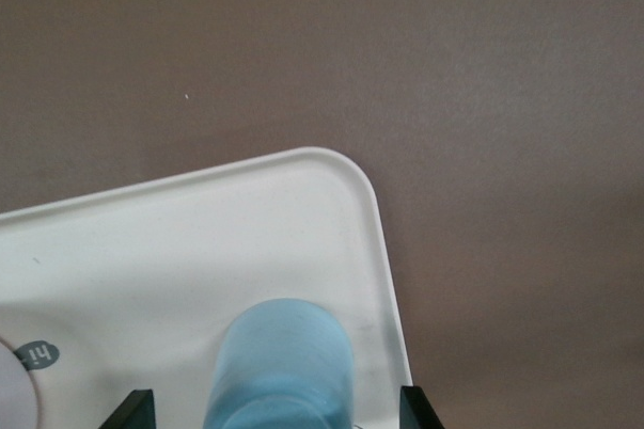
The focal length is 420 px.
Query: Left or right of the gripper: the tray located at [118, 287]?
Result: Left.
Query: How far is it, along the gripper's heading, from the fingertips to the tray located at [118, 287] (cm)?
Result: Approx. 6.3 cm.
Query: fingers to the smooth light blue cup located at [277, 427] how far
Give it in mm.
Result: Approx. 28 mm.
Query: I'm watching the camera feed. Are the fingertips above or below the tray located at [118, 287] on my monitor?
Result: Below.
